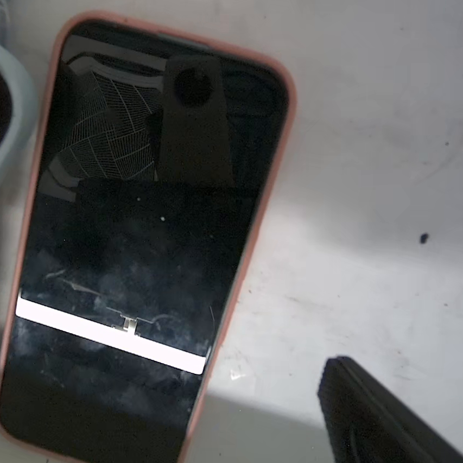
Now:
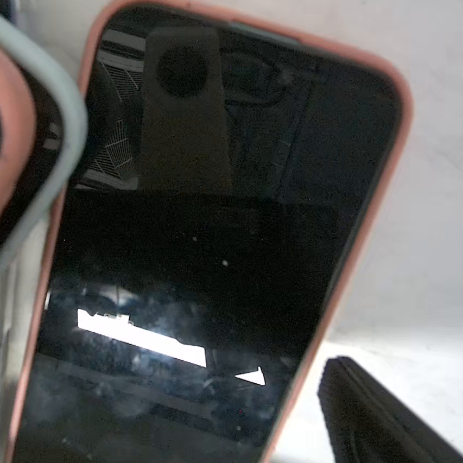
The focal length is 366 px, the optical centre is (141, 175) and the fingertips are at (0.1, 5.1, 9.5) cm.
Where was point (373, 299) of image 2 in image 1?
[290, 254]
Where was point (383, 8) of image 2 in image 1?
[279, 20]
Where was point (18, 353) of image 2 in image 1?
[4, 303]
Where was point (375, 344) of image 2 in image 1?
[295, 292]
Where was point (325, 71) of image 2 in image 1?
[234, 69]
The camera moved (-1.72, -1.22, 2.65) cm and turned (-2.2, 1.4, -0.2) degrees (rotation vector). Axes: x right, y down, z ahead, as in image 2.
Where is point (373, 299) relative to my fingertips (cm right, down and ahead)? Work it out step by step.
In image 1: (290, 254)
Lens distortion: small
Without the rotation = (290, 254) rotated by (2.2, -1.4, 0.2) degrees = (278, 239)
Disparity in x = 278 − 373 = -95 px
Pixels from centre = 278 − 141 = 137 px
Depth = (focal length × move right − pixels from centre × move ahead) ÷ disparity = (366 × (-1.72) − 137 × 2.65) ÷ (-95) = (-629.52 − 363.05) ÷ (-95) = -992.57 ÷ (-95) = 10.4 cm
Right of the camera ≈ 6.5 cm
Down from the camera ≈ 3.3 cm
From the fingertips = (right, down, depth) − fingertips = (6.5, 3.3, 10.4) − (0.1, 5.1, 9.5) = (6.4, -1.8, 0.9) cm
Between the fingers? no
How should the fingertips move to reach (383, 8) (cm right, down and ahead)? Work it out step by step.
In image 1: (279, 20)
Lens distortion: small
Without the rotation = (279, 20) rotated by (2.2, -1.4, 0.2) degrees = (272, 5)
Disparity in x = 272 − 383 = -111 px
Pixels from centre = 272 − 141 = 131 px
Depth = (focal length × move right − pixels from centre × move ahead) ÷ disparity = (366 × (-1.72) − 131 × 2.65) ÷ (-111) = (-629.52 − 347.15) ÷ (-111) = -976.67 ÷ (-111) = 8.8 cm
Right of the camera ≈ 5.8 cm
Down from the camera ≈ -3.7 cm
From the fingertips = (right, down, depth) − fingertips = (5.8, -3.7, 8.8) − (0.1, 5.1, 9.5) = (5.7, -8.8, -0.7) cm
Between the fingers? no
